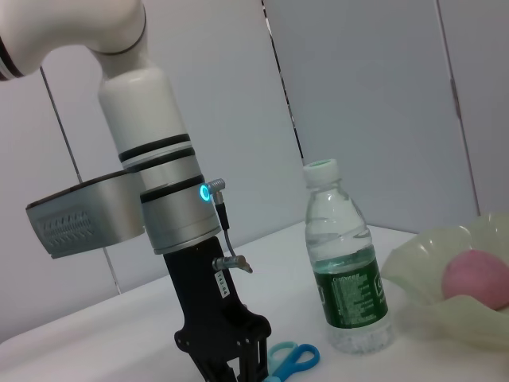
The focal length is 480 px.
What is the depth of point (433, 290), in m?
0.492
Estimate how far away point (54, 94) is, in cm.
77.3
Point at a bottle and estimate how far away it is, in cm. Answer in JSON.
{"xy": [338, 235], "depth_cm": 42.4}
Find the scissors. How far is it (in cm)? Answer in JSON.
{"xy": [287, 366], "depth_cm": 44.9}
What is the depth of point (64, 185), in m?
0.791
